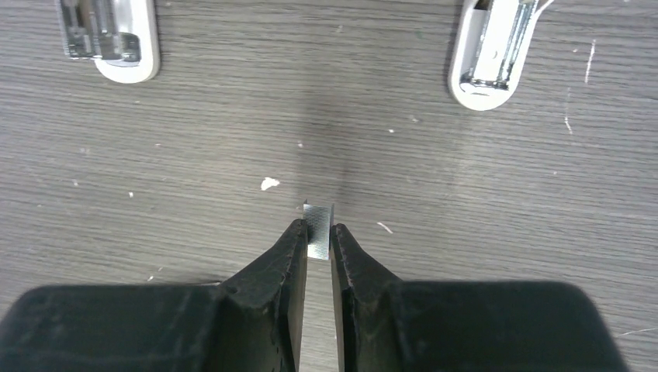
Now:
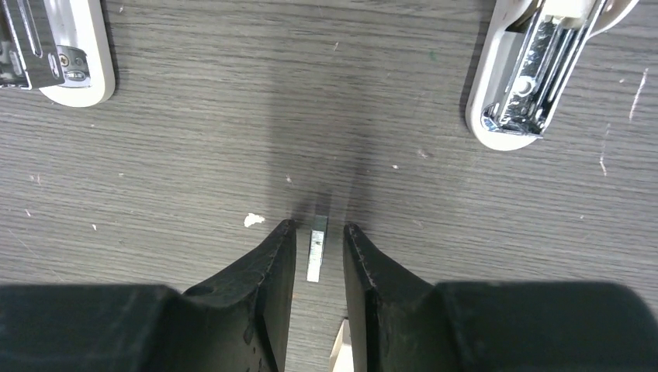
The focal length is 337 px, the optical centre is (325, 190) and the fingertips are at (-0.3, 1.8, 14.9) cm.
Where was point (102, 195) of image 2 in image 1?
[140, 164]
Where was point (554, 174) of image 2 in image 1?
[527, 134]
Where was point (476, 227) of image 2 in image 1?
[464, 185]
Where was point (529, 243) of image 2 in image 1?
[511, 199]
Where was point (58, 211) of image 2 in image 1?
[101, 181]
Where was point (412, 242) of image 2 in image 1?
[408, 200]
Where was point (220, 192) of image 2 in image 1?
[242, 158]
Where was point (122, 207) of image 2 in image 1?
[157, 175]
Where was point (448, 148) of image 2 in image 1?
[435, 113]
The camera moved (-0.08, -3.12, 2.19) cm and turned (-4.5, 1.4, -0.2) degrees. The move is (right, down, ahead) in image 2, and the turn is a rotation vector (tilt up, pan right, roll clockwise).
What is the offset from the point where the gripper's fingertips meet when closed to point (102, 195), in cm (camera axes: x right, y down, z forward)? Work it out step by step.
In image 1: (140, 164)
Lens distortion: small
Corrected for the turn = (140, 164) rotated by (4.5, -1.4, 0.2) degrees = (127, 136)
Shift in y = 136 - 195 = -59 px
Pixels from centre = 136 - 190 = -54 px
Depth = (focal length * move down - pixels from centre * move ahead) / shift = (337 * (-3.12) - (-54) * 2.19) / (-59) = (-1051.44 - (-118.26)) / (-59) = -933.18 / (-59) = 15.8 cm
Right of the camera ≈ -10.6 cm
Down from the camera ≈ 0.3 cm
Offset = (right, down, depth) - fingertips = (-10.6, 0.3, 15.8) - (-0.3, 1.8, 14.9) = (-10.3, -1.5, 0.9) cm
Between the fingers? no
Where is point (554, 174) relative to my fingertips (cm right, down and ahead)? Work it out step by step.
In image 1: (527, 134)
Lens distortion: small
Corrected for the turn = (527, 134) rotated by (4.5, -1.4, 0.2) degrees = (519, 108)
Shift in y = 108 - 174 = -66 px
Pixels from centre = 108 - 190 = -82 px
Depth = (focal length * move down - pixels from centre * move ahead) / shift = (337 * (-3.12) - (-82) * 2.19) / (-66) = (-1051.44 - (-179.58)) / (-66) = -871.86 / (-66) = 13.2 cm
Right of the camera = (x - centre x) * depth / focal length = (554 - 325) * 13.2 / 337 = 9.0 cm
Down from the camera = (y - centre y) * depth / focal length = (174 - 190) * 13.2 / 337 = -0.6 cm
Offset = (right, down, depth) - fingertips = (9.0, -0.6, 13.2) - (-0.3, 1.8, 14.9) = (9.3, -2.4, -1.7) cm
Between the fingers? no
